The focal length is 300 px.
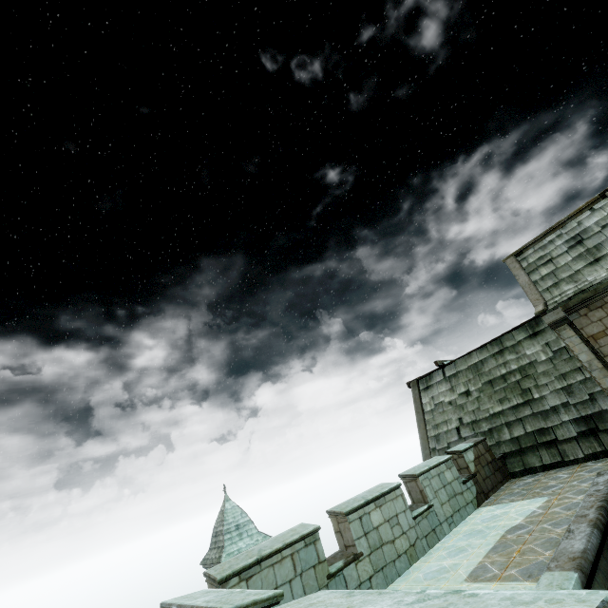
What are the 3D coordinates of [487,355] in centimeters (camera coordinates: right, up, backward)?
(960, -270, -1588)

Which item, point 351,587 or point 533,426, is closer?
point 351,587

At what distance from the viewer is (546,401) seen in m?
12.5

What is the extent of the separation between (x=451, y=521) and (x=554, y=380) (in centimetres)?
774

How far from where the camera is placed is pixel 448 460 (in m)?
10.7

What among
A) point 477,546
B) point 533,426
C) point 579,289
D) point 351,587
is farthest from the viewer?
point 533,426

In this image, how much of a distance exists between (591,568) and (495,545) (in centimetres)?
214

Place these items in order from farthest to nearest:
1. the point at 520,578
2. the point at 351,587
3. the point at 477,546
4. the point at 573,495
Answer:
the point at 573,495, the point at 477,546, the point at 351,587, the point at 520,578

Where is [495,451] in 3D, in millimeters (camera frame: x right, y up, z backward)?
(8309, -6412, -13195)

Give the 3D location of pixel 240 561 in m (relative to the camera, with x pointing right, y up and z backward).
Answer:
(-1.19, -4.87, -5.74)

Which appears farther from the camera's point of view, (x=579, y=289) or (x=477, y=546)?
(x=579, y=289)

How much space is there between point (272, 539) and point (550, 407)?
478 inches

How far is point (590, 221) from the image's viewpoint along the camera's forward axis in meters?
12.0

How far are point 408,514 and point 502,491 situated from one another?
504cm

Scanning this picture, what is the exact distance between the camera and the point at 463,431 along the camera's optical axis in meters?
14.9

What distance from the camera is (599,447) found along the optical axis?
34.3ft

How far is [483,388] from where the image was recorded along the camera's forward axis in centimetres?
1518

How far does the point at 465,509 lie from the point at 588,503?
12.0 ft

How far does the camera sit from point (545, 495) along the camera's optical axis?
8844 millimetres

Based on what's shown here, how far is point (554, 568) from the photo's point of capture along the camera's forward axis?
16.4ft

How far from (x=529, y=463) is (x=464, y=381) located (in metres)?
4.82

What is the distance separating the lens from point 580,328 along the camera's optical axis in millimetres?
10633

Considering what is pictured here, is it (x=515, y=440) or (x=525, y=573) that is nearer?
(x=525, y=573)
